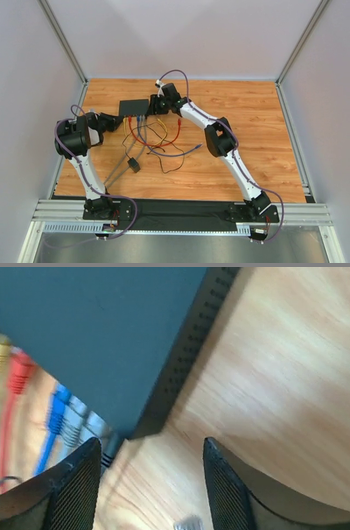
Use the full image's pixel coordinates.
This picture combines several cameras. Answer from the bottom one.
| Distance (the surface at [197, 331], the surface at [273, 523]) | 9.0 cm |
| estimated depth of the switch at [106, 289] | 14.6 cm |
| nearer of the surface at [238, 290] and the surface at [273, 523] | the surface at [273, 523] |
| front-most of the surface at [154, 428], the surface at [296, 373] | the surface at [296, 373] |
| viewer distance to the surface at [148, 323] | 13.5 cm |
